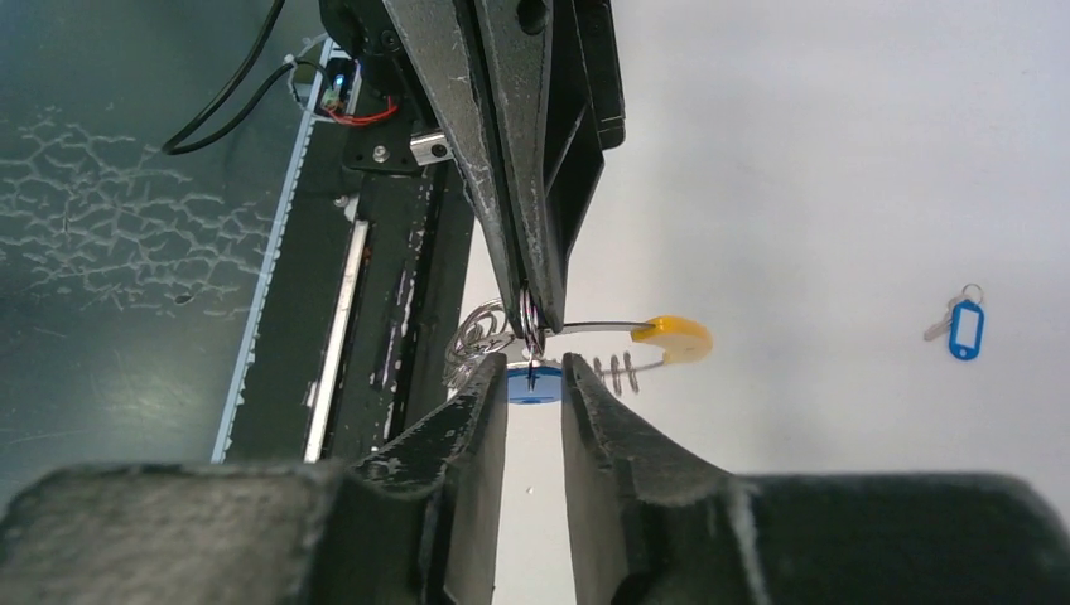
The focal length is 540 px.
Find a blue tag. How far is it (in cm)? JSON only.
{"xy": [968, 315], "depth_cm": 42.4}
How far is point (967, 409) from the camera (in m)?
0.405
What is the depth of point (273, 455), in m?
0.400
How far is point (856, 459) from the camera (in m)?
0.396
